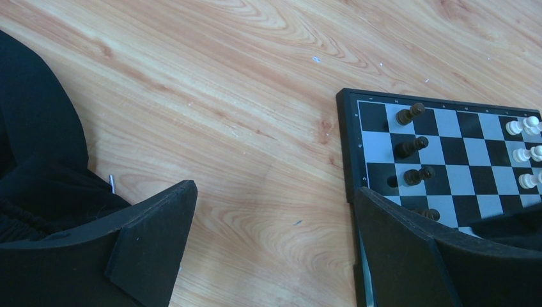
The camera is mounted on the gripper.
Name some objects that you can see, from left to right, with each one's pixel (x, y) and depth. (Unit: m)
1. black cloth: [47, 187], 0.159 m
2. black chess pawn: [404, 117], 0.275 m
3. black chess pawn: [404, 149], 0.266 m
4. black chess pawn: [412, 177], 0.257 m
5. black and white chessboard: [470, 149], 0.299 m
6. white chess pawn: [512, 127], 0.318 m

